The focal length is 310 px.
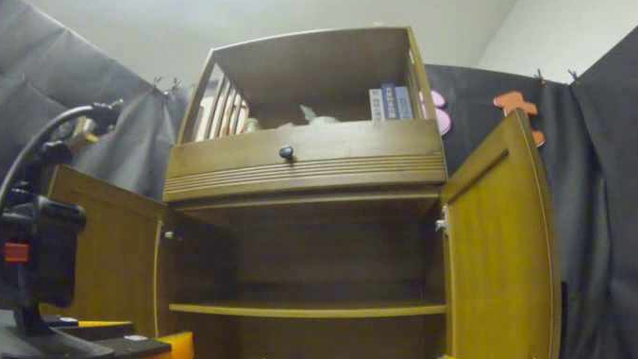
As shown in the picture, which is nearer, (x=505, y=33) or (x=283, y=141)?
(x=283, y=141)

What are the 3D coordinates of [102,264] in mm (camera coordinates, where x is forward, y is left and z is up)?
(389, 365, -133)

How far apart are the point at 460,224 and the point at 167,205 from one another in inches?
22.40

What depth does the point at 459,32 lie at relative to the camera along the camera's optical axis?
1.954m

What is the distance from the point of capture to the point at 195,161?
627 mm

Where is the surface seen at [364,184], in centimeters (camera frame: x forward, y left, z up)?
(53.9, -8.2, -1.0)

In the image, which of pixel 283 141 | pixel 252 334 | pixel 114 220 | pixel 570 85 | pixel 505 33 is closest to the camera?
pixel 114 220

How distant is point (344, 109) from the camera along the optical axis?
1.082m

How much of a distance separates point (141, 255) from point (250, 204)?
245mm

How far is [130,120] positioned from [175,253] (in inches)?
34.62

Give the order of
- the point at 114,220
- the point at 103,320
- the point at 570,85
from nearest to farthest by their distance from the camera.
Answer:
the point at 103,320
the point at 114,220
the point at 570,85

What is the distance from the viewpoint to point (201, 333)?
613mm

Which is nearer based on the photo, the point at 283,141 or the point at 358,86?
the point at 283,141

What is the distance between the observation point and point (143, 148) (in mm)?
1045

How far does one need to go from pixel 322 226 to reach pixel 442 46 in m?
2.127

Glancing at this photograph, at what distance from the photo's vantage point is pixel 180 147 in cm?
65.1

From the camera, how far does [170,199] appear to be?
59.6cm

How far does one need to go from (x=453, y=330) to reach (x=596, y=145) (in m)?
1.117

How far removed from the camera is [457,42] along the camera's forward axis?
2.068 m

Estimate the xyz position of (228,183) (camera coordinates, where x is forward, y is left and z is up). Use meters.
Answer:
(0.590, 0.180, -0.004)

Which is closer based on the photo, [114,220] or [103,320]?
[103,320]

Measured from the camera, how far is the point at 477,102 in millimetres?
1053

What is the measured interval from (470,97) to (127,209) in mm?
1189
